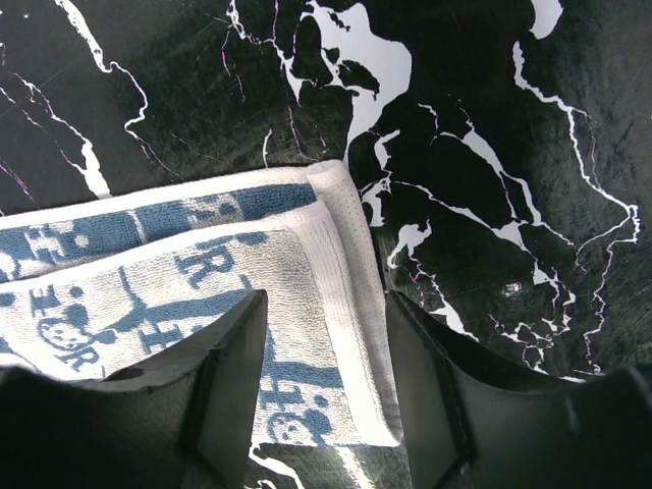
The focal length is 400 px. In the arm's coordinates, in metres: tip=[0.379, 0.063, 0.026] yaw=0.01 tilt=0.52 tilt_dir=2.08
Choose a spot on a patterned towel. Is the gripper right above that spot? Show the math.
Patterned towel: pixel (83, 338)
Where the gripper would land: (331, 289)
Gap right in the image ≈ -0.136 m
Gap up in the image ≈ -0.049 m
Image right, in the arm's axes = (cos(yaw), sin(yaw)) = (cos(0.01), sin(0.01)) = (1.000, 0.010)
Image up, in the arm's axes = (-sin(yaw), cos(yaw)) = (-0.010, 1.000)
Move = gap right * image right + gap up * image up = -0.136 * (1.000, 0.010) + (-0.049) * (-0.010, 1.000) = (-0.136, -0.050) m
Target = tip + move = (0.379, 0.063) + (-0.136, -0.050) = (0.243, 0.013) m
Length of the move = sqrt((-0.136)^2 + (-0.050)^2) = 0.145 m
Lined up (within 0.02 m)? 0.145 >= 0.02, so no
